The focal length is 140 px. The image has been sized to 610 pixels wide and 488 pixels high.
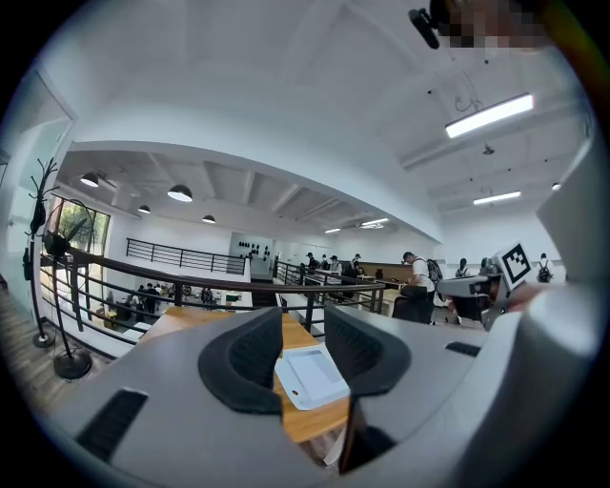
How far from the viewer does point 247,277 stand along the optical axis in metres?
5.709

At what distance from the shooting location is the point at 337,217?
6514 mm

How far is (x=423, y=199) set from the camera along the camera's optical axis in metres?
3.062

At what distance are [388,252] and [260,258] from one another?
617.2 cm

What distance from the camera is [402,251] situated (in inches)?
198.08

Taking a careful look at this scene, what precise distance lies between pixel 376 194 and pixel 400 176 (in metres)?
1.268

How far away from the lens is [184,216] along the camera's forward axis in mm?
5109

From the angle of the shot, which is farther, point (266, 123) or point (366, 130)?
point (366, 130)

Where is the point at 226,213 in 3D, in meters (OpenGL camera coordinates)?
(-3.462, 1.138, -6.022)

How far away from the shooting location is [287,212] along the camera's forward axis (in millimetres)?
6910

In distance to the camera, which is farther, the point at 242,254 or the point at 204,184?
the point at 242,254

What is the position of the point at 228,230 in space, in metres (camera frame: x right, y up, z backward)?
(-3.503, 0.416, -6.313)

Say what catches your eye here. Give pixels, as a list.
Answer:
- case (310, 376)

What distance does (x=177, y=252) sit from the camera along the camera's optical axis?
5.042 m

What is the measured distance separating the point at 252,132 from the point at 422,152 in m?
3.261

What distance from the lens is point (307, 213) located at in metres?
6.506

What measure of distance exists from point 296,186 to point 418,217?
348.0cm

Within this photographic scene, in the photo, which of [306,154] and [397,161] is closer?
[306,154]
